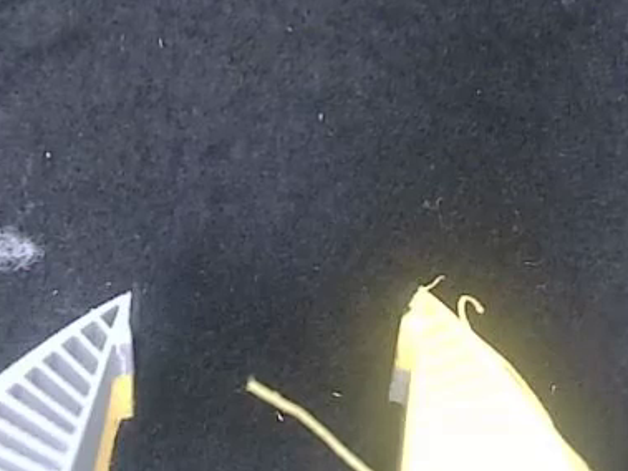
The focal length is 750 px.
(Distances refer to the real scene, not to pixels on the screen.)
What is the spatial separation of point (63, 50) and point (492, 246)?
9.7cm

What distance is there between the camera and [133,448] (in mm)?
145

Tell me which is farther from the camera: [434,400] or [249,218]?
[249,218]

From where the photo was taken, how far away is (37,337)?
0.454 feet

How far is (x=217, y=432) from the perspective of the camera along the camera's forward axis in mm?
149

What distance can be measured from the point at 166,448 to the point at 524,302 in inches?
3.18

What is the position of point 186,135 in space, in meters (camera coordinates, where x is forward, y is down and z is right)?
(0.147, -0.020, -0.025)

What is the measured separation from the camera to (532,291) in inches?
6.62

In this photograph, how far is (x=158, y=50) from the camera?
0.475ft

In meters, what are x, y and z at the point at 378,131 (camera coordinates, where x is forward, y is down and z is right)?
(0.158, -0.021, 0.013)

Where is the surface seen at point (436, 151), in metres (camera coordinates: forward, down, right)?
(0.162, -0.018, 0.025)

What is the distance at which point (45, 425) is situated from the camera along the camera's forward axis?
0.308 feet

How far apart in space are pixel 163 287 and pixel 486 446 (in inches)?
2.81

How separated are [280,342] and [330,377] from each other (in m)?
0.013

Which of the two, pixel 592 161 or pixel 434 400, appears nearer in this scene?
pixel 434 400

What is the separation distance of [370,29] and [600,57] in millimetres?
53

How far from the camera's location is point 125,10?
0.143m

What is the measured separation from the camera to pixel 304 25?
15.3cm

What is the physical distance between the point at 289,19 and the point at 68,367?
84 millimetres

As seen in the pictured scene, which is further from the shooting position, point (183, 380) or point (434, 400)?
point (183, 380)

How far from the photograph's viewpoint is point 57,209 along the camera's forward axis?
0.140m
